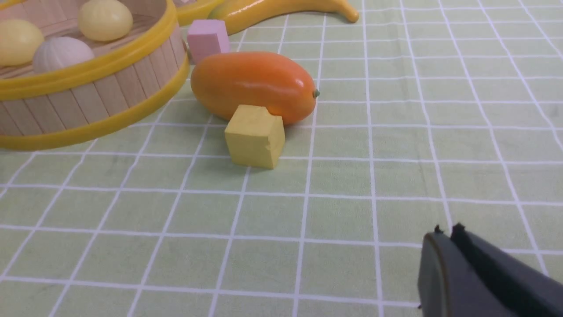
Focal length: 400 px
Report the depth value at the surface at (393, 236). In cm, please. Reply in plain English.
In camera coordinates, the surface at (393, 236) has a depth of 26.6 centimetres.
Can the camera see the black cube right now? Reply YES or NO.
NO
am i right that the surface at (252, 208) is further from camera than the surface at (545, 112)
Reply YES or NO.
NO
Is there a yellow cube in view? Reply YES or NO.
YES
